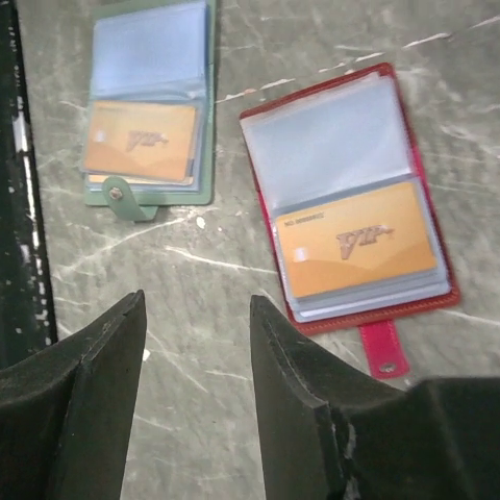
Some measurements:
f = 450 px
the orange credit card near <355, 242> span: 87 millimeters
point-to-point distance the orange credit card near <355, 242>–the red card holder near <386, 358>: 71 millimeters
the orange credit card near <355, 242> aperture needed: 53 millimeters
